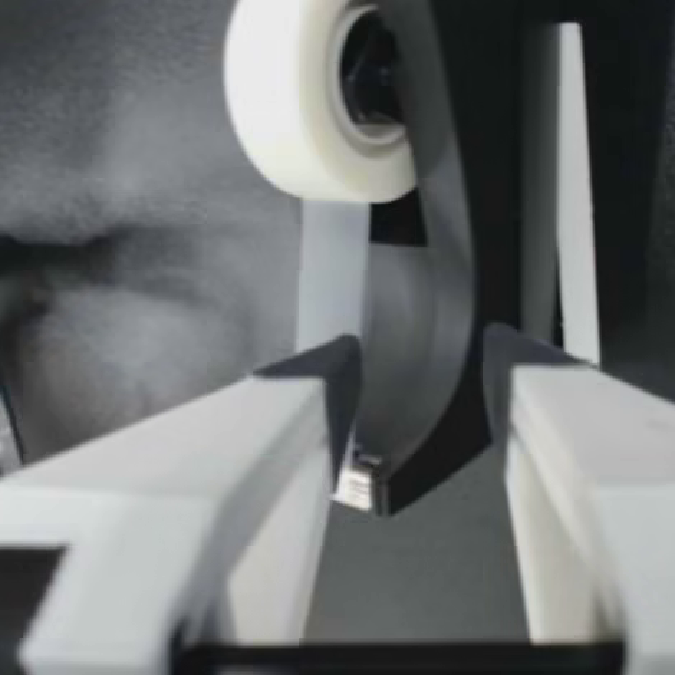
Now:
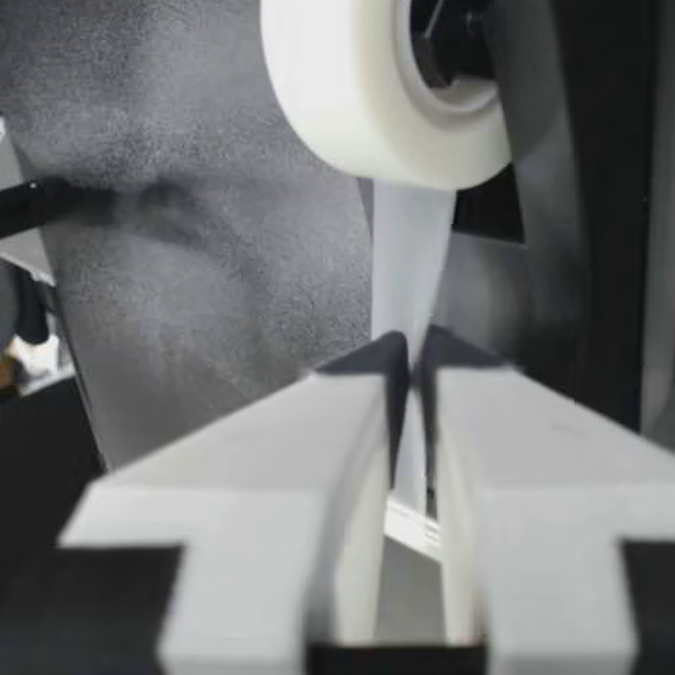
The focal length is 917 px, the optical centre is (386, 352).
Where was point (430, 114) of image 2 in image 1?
[354, 143]
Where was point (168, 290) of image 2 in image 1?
[111, 333]
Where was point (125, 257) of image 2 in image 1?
[69, 306]
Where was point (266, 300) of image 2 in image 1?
[205, 334]
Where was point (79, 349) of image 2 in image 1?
[15, 399]
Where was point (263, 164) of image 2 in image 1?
[205, 211]
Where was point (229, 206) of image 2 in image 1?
[172, 250]
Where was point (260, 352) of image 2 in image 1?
[198, 383]
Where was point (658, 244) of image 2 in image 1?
[532, 249]
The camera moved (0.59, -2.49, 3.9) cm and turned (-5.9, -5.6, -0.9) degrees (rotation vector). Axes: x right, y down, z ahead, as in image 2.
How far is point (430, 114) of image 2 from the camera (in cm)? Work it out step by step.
Same point in image 1: (354, 143)
Lens distortion: small
Corrected for the turn = (354, 143) rotated by (5.9, 5.6, 0.9) degrees = (448, 41)
Disparity in y = 41 − 114 = -73 px
Pixels from centre = 41 − 352 = -311 px
Depth = (focal length × move down − pixels from centre × move ahead) ÷ disparity = (917 × (-2.49) − (-311) × 3.9) ÷ (-73) = (-2283.33 − (-1212.9)) ÷ (-73) = -1070.43 ÷ (-73) = 14.7 cm
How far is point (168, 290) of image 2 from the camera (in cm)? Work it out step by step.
Same point in image 1: (111, 333)
Lens distortion: small
Corrected for the turn = (111, 333) rotated by (5.9, 5.6, 0.9) degrees = (206, 236)
Disparity in y = 236 − 290 = -54 px
Pixels from centre = 236 − 352 = -116 px
Depth = (focal length × move down − pixels from centre × move ahead) ÷ disparity = (917 × (-2.49) − (-116) × 3.9) ÷ (-54) = (-2283.33 − (-452.4)) ÷ (-54) = -1830.93 ÷ (-54) = 33.9 cm
